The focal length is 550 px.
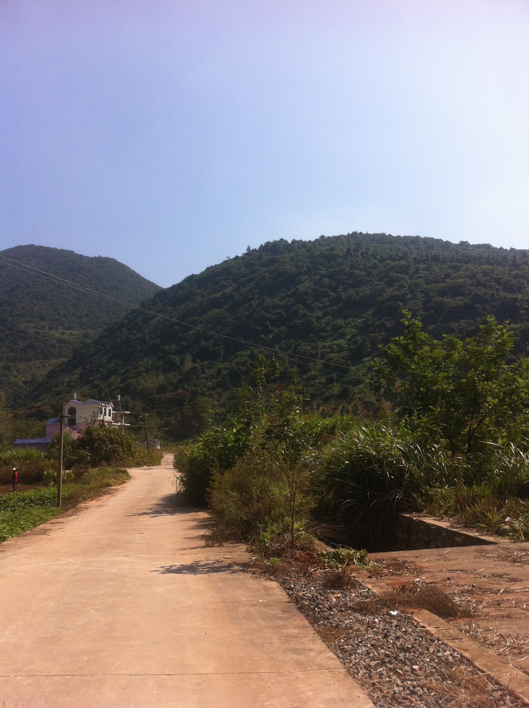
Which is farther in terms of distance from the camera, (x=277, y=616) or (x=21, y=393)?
(x=21, y=393)

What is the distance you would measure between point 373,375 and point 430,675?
13.8 meters

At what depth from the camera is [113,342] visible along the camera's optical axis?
233 feet

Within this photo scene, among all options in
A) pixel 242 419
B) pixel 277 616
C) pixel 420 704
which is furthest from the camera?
pixel 242 419

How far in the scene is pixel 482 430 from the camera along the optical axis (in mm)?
12211

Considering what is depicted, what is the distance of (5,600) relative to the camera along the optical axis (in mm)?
6074

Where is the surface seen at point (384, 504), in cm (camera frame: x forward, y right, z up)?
(1026, 226, -283)

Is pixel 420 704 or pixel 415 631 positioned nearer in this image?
pixel 420 704

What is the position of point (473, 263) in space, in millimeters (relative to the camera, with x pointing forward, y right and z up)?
(53906, 20598, 8970)

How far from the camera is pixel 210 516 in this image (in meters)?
13.1

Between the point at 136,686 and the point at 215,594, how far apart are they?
2418 mm

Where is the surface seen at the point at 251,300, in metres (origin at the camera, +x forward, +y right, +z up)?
(61.88, -1.44, 6.12)

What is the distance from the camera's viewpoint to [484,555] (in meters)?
6.63

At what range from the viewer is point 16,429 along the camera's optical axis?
2165 inches

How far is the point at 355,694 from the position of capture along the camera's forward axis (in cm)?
348

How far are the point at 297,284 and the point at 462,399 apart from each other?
52065mm

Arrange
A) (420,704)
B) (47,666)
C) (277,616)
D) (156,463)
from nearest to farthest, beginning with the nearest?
(420,704)
(47,666)
(277,616)
(156,463)

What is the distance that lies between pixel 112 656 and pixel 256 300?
57460mm

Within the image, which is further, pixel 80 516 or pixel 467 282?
pixel 467 282

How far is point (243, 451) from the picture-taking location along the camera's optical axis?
47.8ft

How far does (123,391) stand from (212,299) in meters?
15.1

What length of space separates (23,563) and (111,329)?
2774 inches

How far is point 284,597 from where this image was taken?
581cm
